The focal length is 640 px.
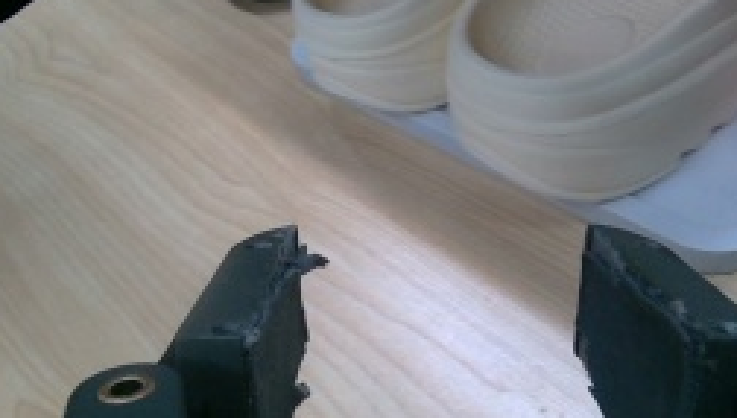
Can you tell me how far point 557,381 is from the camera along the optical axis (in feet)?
0.65

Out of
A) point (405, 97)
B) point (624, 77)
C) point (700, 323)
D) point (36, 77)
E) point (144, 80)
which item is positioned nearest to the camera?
point (700, 323)

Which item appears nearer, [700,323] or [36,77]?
[700,323]

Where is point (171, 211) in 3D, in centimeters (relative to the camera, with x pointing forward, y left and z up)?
(30.1, 9.2, -0.2)

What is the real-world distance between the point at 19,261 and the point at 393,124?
0.19 meters

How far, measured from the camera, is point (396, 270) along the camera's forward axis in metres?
0.24

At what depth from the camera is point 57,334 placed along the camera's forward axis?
0.28 metres

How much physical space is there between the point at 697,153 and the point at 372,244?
0.405ft

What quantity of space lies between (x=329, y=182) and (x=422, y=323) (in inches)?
3.37

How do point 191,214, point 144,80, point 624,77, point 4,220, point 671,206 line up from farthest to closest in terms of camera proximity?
point 144,80
point 4,220
point 191,214
point 671,206
point 624,77

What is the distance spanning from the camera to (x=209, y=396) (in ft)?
0.23

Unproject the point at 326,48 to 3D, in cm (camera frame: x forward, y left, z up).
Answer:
(25.8, 1.7, 6.4)

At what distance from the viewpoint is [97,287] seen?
0.28 metres

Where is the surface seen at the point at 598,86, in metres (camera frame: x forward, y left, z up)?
(0.187, -0.068, 0.036)

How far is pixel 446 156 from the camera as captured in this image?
27.2cm

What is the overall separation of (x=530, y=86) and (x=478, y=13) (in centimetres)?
4.6

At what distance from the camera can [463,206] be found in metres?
0.25

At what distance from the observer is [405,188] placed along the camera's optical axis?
10.50 inches

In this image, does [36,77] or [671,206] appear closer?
[671,206]

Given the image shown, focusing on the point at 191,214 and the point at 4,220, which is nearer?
the point at 191,214

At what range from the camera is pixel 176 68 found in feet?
1.24

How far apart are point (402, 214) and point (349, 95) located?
0.06m

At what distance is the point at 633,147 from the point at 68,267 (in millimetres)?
249
